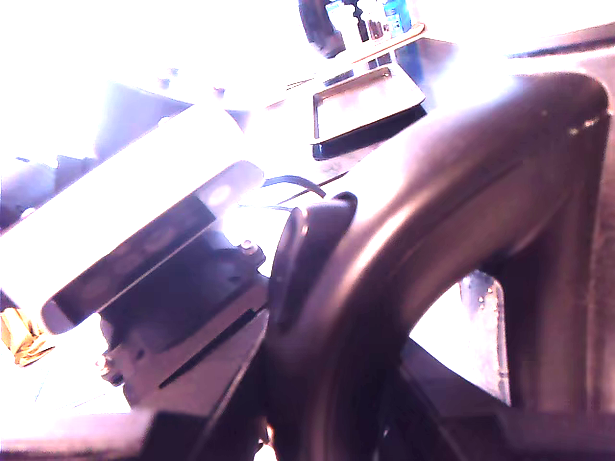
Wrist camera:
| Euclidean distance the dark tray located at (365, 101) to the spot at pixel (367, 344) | 85.4 cm |
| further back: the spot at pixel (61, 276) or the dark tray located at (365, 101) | The dark tray located at (365, 101) |
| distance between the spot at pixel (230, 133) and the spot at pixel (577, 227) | 9.1 cm |
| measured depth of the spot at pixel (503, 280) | 10.1 cm |
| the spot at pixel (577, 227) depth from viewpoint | 8.9 cm |
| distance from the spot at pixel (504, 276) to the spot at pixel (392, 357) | 3.4 cm |
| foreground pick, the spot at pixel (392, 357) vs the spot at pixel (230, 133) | The spot at pixel (392, 357) |
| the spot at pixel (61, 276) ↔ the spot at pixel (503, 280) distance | 11.0 cm |
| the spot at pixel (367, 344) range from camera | 8.3 cm |
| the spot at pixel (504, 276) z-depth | 10.0 cm |
